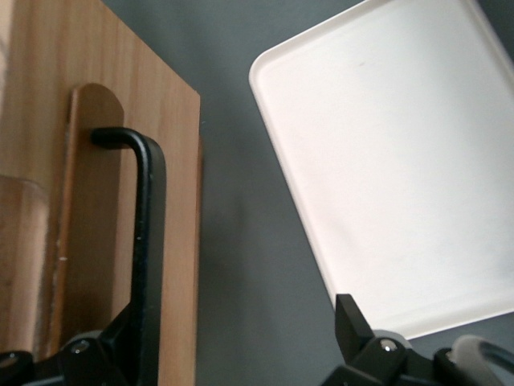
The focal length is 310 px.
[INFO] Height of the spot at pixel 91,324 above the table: 26.5 cm.
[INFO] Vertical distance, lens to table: 38.6 cm.
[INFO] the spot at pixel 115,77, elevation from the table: 24.4 cm.
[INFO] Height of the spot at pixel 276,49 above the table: 0.0 cm.
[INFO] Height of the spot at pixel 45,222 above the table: 28.4 cm.
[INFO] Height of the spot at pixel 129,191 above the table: 23.8 cm.
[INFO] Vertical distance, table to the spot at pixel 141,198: 27.2 cm.
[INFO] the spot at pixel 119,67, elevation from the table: 24.1 cm.
